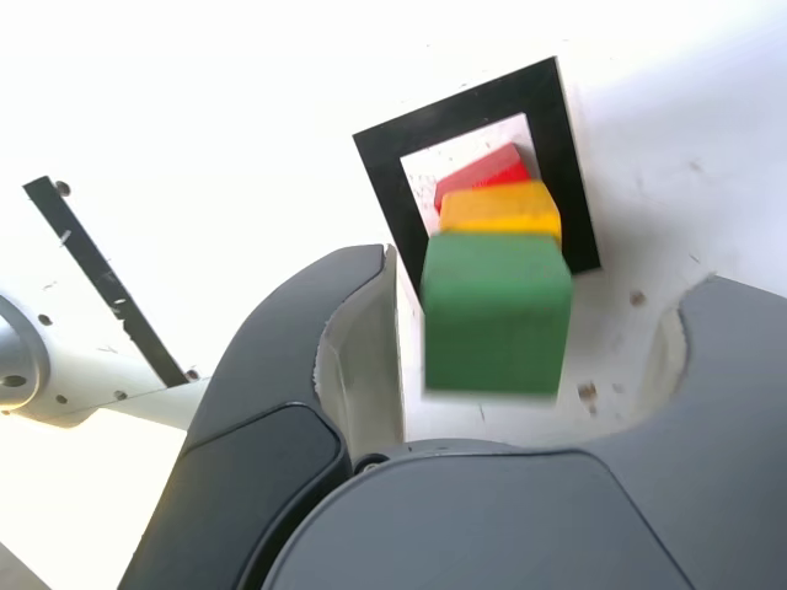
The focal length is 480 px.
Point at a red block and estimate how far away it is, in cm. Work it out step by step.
Location: (501, 166)
Opposite edges: (437, 190), (520, 160)
Apparent size = √((520 − 437)² + (190 − 160)²) = 88 px
Physical size ≈ 3.9 cm
Distance from the camera = focal length × physical size / apparent size = 480 × 3.9 / 88 = 21.3 cm
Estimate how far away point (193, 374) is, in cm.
32.2
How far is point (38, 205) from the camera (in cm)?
27.7
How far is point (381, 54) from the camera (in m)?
0.215
